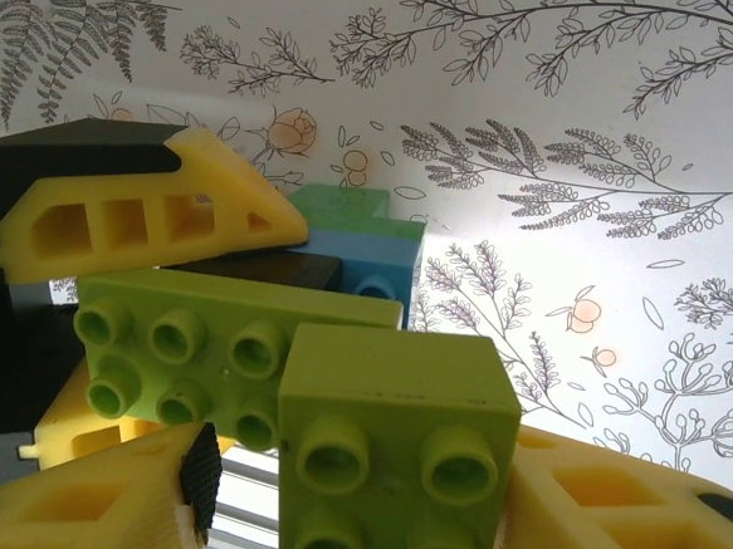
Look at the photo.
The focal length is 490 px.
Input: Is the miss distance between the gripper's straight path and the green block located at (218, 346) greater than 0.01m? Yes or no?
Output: Yes.
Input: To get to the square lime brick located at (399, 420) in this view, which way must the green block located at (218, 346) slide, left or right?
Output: Right.
